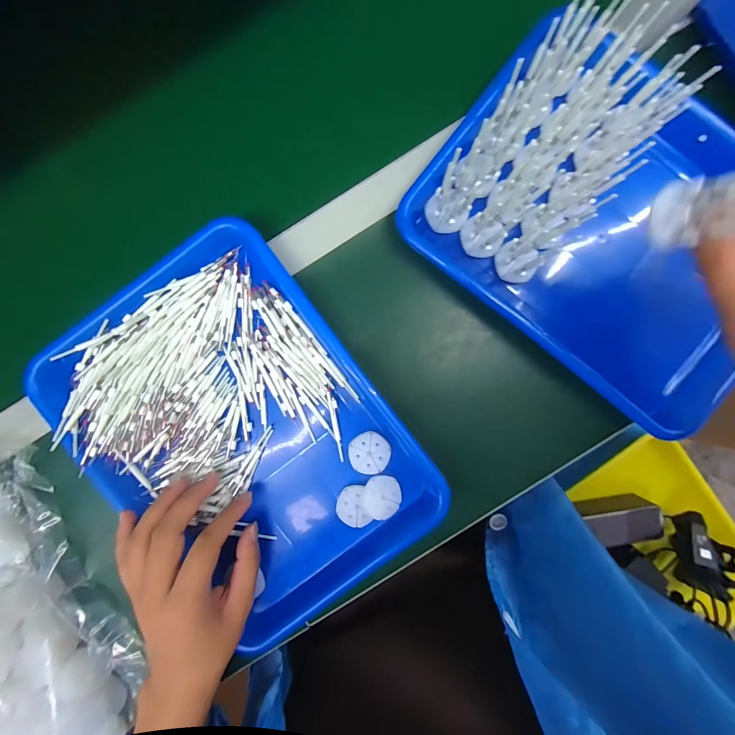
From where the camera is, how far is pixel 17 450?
11.55 inches

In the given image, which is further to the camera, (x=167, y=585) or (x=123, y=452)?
(x=123, y=452)

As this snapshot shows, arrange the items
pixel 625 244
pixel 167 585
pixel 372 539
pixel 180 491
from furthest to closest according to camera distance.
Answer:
pixel 625 244 > pixel 372 539 > pixel 180 491 > pixel 167 585

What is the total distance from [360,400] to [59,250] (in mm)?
658

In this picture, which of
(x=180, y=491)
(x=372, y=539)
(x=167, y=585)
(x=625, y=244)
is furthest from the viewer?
(x=625, y=244)

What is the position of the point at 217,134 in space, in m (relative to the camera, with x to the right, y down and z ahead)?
(-0.257, -0.400, 0.556)

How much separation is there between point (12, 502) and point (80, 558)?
0.077 meters

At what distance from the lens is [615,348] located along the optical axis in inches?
14.33

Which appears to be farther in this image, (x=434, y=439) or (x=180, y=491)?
(x=434, y=439)

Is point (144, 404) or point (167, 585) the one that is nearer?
point (167, 585)

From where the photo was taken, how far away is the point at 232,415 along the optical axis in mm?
299

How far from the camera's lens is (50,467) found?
11.79 inches

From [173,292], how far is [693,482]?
76.0 cm

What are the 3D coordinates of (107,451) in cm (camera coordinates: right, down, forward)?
(-22.6, 7.3, 28.1)

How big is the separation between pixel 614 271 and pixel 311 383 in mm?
351

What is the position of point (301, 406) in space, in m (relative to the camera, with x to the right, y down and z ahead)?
(-0.062, 0.037, 0.306)

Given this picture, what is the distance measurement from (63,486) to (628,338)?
1.931 feet

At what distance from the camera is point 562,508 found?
1.036 ft

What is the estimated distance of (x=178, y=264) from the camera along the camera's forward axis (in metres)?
0.286

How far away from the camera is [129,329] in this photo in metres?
0.286

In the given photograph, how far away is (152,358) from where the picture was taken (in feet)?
0.948

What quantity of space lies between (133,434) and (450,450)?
293 millimetres

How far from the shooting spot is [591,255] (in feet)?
1.215
